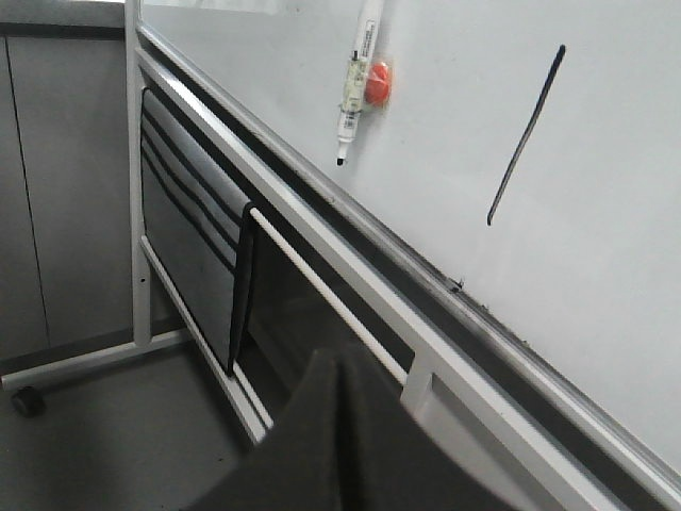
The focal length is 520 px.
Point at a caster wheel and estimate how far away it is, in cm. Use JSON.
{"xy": [28, 402], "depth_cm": 113.4}
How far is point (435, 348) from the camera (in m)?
0.38
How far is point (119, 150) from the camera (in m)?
0.97
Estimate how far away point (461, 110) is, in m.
0.33
